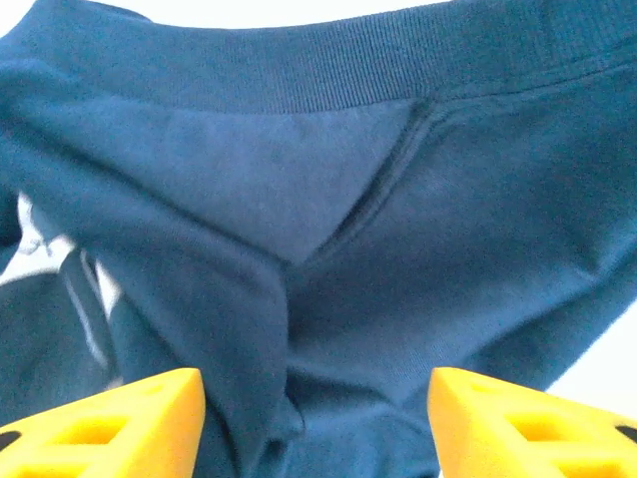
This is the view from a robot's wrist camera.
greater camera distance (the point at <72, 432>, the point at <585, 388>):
point at <585, 388>
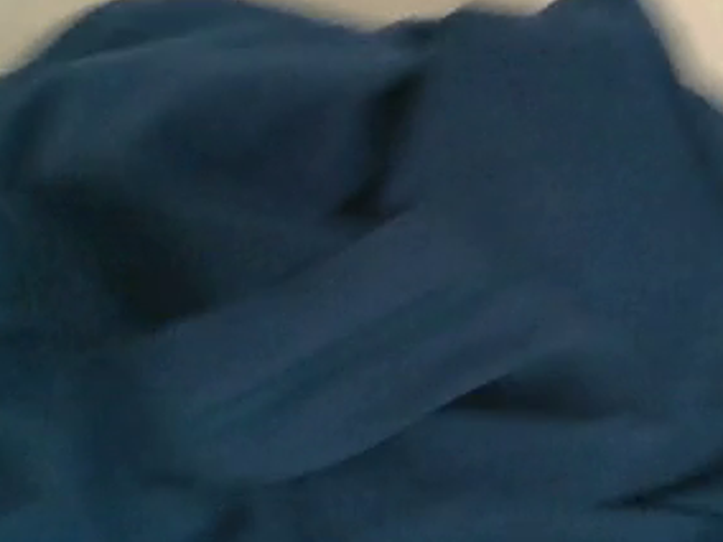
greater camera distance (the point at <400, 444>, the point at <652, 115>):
point at <652, 115>
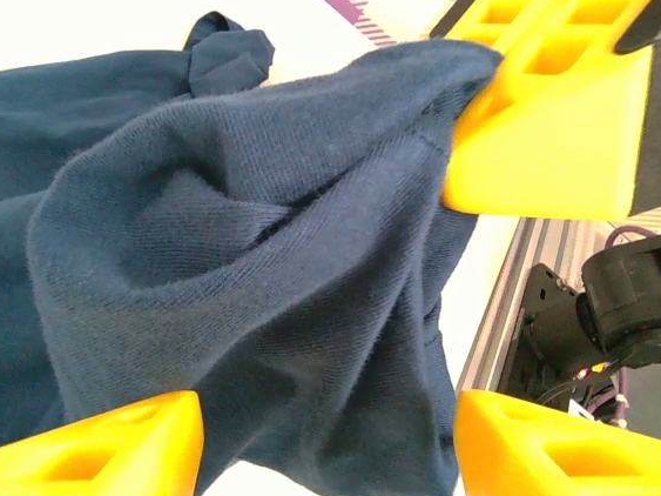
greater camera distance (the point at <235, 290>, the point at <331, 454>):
point at <331, 454>
